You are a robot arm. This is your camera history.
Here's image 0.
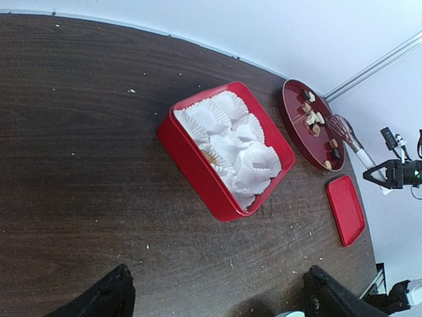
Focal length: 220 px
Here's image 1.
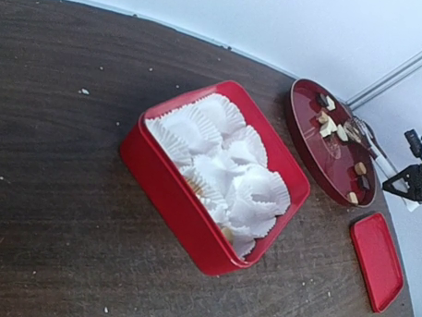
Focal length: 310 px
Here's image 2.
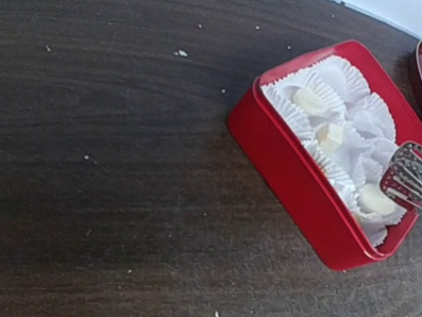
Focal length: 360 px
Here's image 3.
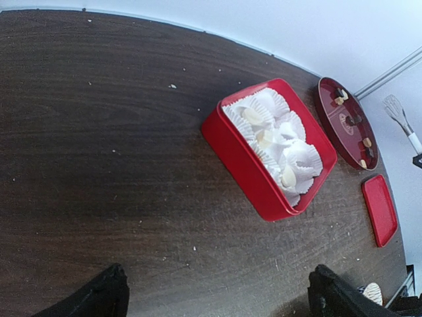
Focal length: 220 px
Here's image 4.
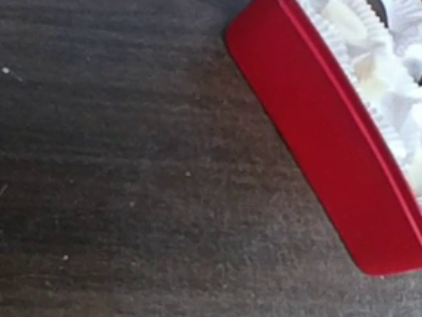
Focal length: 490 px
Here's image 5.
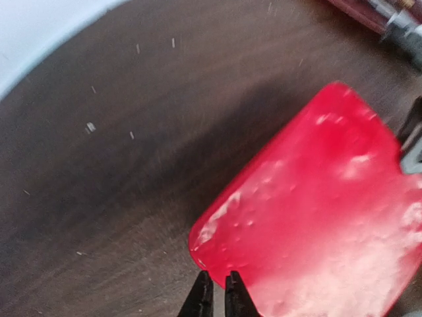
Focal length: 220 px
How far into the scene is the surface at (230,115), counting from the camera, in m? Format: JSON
{"estimate_m": 0.224}
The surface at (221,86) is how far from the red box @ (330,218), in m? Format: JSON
{"estimate_m": 0.168}
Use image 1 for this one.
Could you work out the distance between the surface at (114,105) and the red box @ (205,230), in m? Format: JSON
{"estimate_m": 0.179}
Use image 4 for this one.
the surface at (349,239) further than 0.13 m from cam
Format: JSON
{"estimate": true}
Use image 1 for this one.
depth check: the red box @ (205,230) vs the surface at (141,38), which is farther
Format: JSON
{"estimate": "surface at (141,38)"}
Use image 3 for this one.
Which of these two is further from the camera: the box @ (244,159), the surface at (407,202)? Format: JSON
{"estimate": "surface at (407,202)"}
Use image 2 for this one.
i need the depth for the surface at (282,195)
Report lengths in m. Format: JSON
{"estimate_m": 0.303}
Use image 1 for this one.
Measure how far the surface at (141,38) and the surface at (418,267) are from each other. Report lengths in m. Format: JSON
{"estimate_m": 0.828}
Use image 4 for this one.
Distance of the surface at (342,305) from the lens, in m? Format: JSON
{"estimate_m": 0.269}
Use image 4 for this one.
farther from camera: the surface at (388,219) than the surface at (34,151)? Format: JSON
{"estimate": true}
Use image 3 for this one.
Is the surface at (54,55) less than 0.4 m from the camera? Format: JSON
{"estimate": true}
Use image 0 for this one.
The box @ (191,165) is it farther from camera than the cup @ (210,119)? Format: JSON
{"estimate": false}
